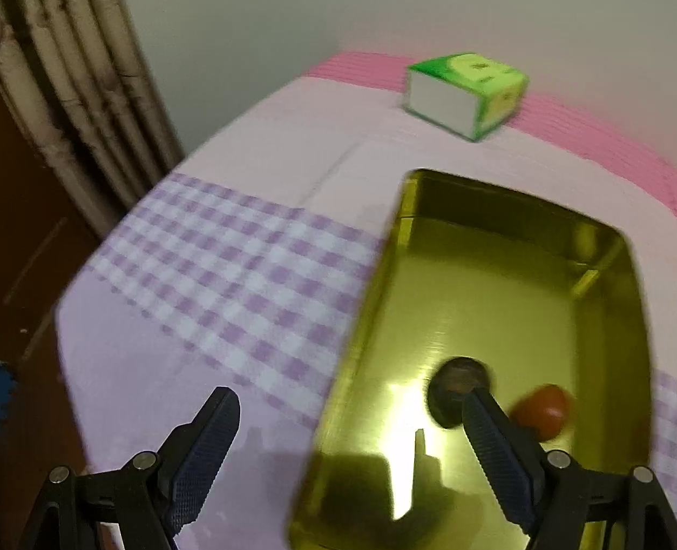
Operator: depth from camera for the dark round fruit at pixel (453, 387)
I need it in millimeters. Answer in JSON.
Robot: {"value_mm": 158}
Operator: In terms of distance to the camera, which is greater: the gold metal tray at pixel (461, 270) or point (455, 80)? Answer in JSON.
Robot: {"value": "point (455, 80)"}
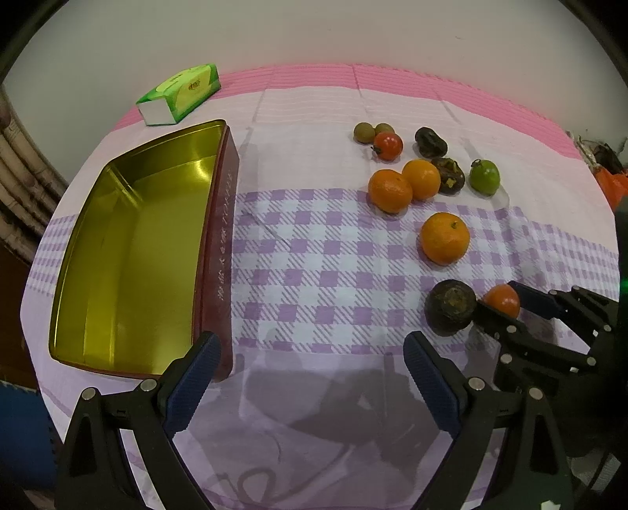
Operator: depth from camera for point (304, 318)
I need it in millimeters. Answer in JSON.
Robot: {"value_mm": 161}
Operator: In terms of distance to the camera, which is greater: point (118, 332) or the tin at pixel (130, 251)? Answer in JSON.
Robot: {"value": "tin at pixel (130, 251)"}
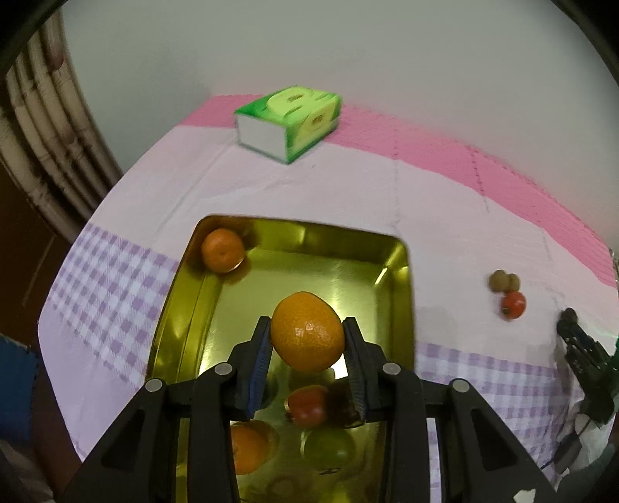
Operator: depth from camera for the red tomato at pixel (306, 406)
I need it in millimeters. Answer in JSON.
Robot: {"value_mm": 139}
Operator: In terms of distance to the camera, which is greater: the green tissue pack at pixel (287, 116) or point (287, 84)? Answer in JSON.
Robot: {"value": "point (287, 84)"}
